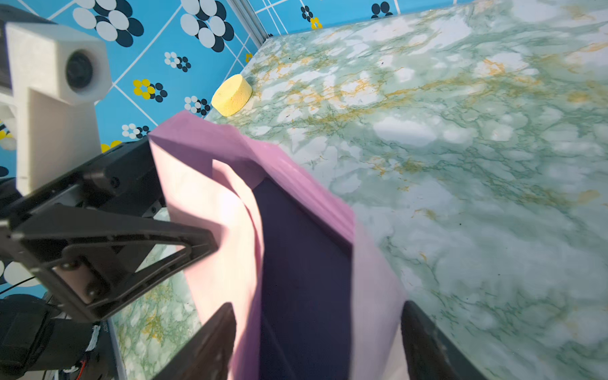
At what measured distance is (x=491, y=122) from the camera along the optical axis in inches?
9.12

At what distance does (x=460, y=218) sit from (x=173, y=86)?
2.404 ft

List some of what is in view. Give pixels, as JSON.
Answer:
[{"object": "gift box", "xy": [304, 268]}]

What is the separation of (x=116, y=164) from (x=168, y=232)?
2.94 inches

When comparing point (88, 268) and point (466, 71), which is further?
point (466, 71)

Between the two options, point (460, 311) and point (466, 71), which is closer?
point (460, 311)

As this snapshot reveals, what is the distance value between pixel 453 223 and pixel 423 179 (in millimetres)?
55

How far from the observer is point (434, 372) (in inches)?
2.56

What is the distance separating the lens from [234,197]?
0.128 metres

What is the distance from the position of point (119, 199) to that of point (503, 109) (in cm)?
36.7

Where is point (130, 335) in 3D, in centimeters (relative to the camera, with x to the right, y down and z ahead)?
(-27.0, 21.2, 37.4)

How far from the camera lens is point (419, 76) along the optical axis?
12.32 inches

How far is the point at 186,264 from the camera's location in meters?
0.140

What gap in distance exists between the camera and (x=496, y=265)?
178mm

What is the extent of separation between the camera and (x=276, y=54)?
602mm

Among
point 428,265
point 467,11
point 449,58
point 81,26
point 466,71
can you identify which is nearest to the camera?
point 428,265

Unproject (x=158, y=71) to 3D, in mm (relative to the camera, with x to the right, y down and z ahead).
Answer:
(-381, -294, 609)

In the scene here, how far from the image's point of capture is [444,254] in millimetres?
201
